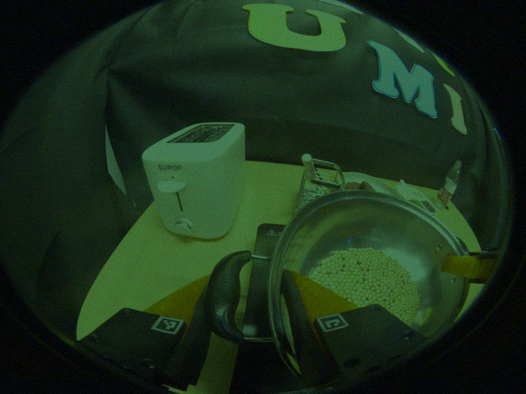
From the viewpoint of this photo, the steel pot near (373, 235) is 24cm away.
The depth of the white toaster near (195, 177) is 21cm.
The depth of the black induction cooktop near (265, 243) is 25cm.
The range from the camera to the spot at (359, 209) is 23cm.
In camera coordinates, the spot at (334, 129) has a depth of 50cm.
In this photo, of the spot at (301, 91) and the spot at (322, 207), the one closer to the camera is the spot at (322, 207).
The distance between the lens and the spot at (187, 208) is 25cm.
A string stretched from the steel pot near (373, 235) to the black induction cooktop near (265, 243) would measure 18cm.
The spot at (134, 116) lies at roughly 43cm from the camera.
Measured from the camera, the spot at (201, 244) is 29cm away.
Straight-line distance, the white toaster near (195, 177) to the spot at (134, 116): 51cm.
